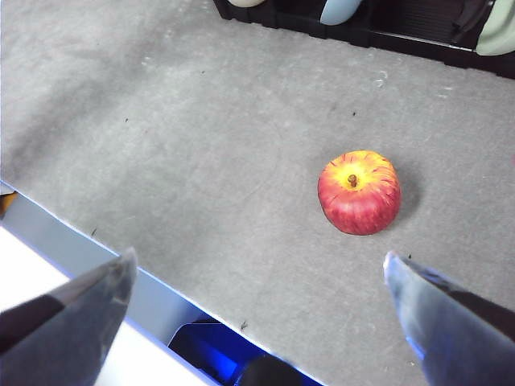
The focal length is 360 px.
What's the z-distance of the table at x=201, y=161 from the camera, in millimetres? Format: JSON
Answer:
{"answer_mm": 434}
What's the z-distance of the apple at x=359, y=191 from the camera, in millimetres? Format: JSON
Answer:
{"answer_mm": 298}
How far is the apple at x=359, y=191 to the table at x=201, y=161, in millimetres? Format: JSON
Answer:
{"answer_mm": 208}
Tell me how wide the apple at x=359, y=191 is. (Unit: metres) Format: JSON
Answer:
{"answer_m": 0.066}
